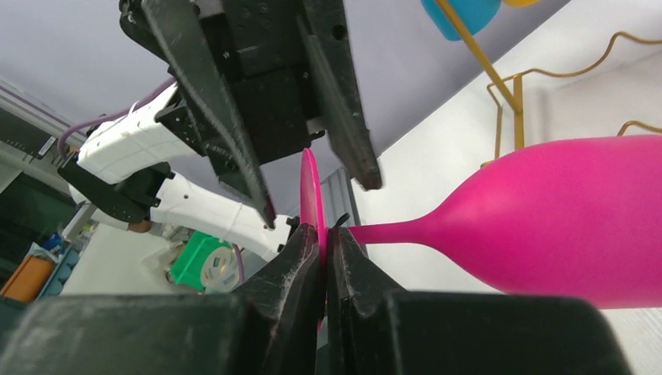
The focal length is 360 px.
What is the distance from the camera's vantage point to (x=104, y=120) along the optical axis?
1.457ft

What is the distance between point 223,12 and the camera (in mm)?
179

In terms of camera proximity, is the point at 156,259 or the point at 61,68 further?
the point at 156,259

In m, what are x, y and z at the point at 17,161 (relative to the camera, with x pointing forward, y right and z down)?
(2.588, -2.261, -0.188)

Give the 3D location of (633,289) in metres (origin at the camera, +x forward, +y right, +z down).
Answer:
(0.137, 0.115, 0.039)

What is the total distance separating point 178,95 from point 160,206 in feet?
0.731

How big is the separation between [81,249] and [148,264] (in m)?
0.427

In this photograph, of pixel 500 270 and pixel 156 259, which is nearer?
pixel 500 270

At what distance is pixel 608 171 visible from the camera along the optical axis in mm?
138

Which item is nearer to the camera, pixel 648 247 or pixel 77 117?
pixel 648 247

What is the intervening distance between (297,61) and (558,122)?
0.446m

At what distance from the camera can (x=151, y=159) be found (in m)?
0.401

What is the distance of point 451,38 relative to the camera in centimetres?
46.0

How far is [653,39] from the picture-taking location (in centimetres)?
46.2

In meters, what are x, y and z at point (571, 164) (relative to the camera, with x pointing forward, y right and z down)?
(0.142, 0.095, -0.009)

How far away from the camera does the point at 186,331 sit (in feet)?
0.105

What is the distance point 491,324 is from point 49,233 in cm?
326.2

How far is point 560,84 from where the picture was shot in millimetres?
529

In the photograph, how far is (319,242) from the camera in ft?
0.420

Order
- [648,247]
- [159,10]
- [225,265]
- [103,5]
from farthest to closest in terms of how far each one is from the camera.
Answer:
[225,265]
[103,5]
[159,10]
[648,247]

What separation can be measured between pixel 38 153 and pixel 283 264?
0.986 metres

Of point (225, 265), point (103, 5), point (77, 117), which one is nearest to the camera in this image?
point (103, 5)

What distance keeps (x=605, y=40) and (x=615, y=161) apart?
0.507m
